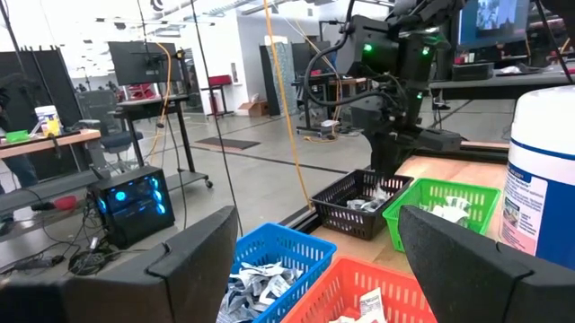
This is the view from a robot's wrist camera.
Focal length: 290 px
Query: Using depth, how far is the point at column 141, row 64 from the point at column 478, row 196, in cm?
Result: Just about 228.5 cm.
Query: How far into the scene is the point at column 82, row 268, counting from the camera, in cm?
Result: It's roughly 166.3 cm from the lens.
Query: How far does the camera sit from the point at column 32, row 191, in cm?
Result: The point at column 32, row 191 sits about 174.4 cm away.
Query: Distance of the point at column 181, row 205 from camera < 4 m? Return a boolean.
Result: true
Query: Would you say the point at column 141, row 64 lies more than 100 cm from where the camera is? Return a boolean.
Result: true
